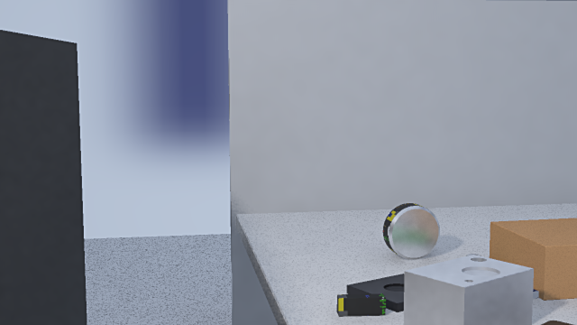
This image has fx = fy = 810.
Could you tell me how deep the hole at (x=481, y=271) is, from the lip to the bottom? 0.4 cm.
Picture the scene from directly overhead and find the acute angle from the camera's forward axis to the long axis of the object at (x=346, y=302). 86 degrees.
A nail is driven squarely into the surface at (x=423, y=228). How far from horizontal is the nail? 0 degrees.
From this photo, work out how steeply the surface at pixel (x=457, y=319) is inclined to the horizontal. 90 degrees.
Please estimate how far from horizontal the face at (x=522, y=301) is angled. 90 degrees.
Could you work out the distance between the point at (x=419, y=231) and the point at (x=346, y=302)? 30.8 cm.
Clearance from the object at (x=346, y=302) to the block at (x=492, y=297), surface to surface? 4.4 cm.
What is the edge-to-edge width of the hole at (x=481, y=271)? 4.4 cm.
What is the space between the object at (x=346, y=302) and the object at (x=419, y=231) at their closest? 25.1 cm.
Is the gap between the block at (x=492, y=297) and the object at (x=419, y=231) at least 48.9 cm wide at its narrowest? No.
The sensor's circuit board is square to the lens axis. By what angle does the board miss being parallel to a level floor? 83 degrees.
